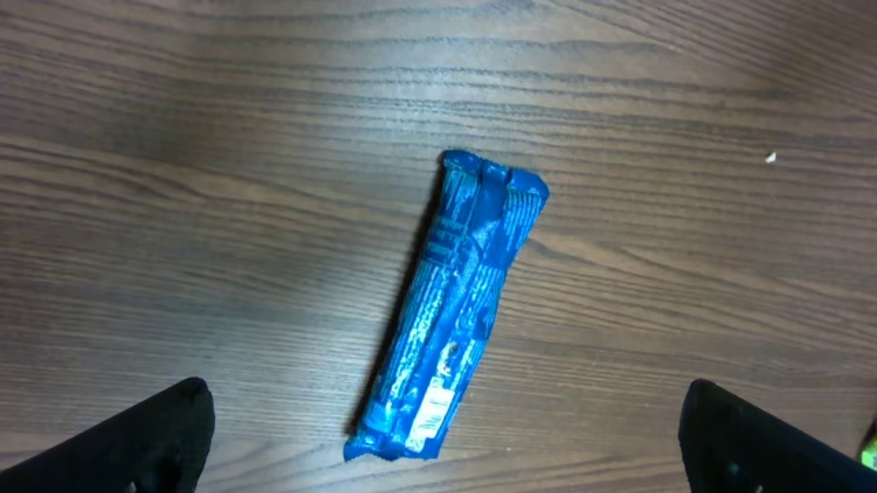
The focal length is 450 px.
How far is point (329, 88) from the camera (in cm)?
22.3
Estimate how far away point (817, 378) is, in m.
0.37
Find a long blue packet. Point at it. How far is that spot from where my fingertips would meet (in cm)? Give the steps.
Where the fingertips would meet: pixel (436, 405), depth ≈ 9.5 cm
Long blue packet: pixel (495, 196), depth ≈ 23.7 cm
Forward = object depth − fingertip depth = 23.7 − 9.5 = 14.2 cm
Right of the fingertips ≈ 3.0 cm
Down from the fingertips ≈ -6.1 cm
Straight-line distance = √(forward² + right² + down²) = √(14.2² + 3.0² + (-6.1)²) = 15.7 cm
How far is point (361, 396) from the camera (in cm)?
28.0
